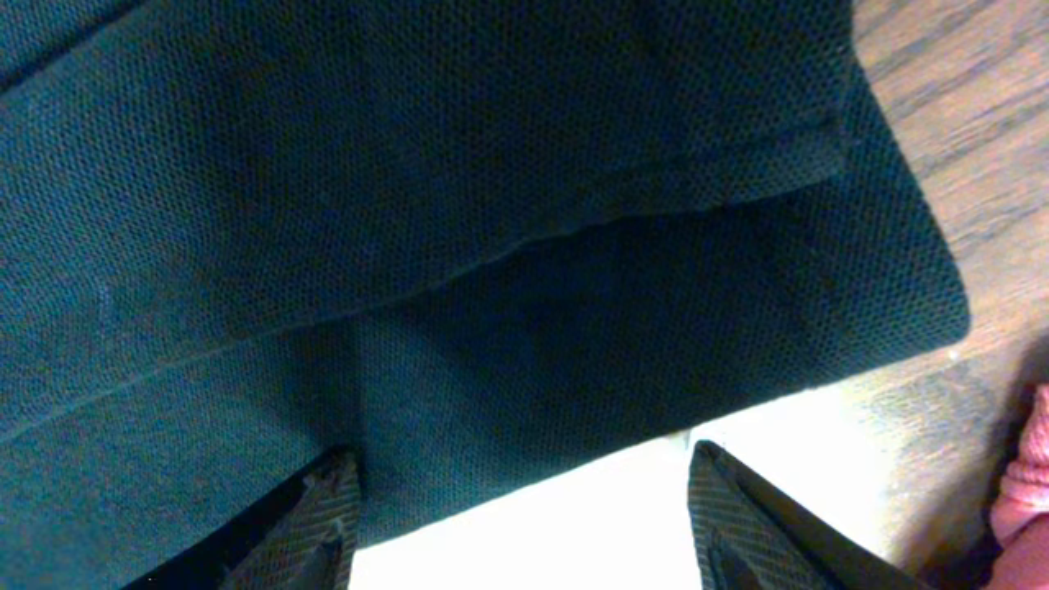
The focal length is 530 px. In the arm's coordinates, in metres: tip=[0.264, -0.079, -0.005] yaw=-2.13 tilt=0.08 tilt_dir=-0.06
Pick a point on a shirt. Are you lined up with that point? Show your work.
Shirt: pixel (410, 246)
Going straight down, the gripper lands at: (518, 487)
Gap right in the picture ≈ -0.016 m
Gap up in the picture ≈ 0.044 m
Picture right, in the arm's axes = (cos(yaw), sin(yaw)) = (cos(-2.13), sin(-2.13)) = (-0.531, -0.848)
Picture up, in the arm's axes = (-sin(yaw), cos(yaw)) = (0.848, -0.531)
Move = gap right · picture right + gap up · picture up = -0.016 · (-0.531, -0.848) + 0.044 · (0.848, -0.531) = (0.046, -0.010) m
New position = tip + move = (0.264, -0.079) + (0.046, -0.010) = (0.310, -0.089) m
Distance to move = √(0.046² + (-0.010)²) = 0.047 m
Lined up (within 0.02 m)? 0.047 ≥ 0.02, so no
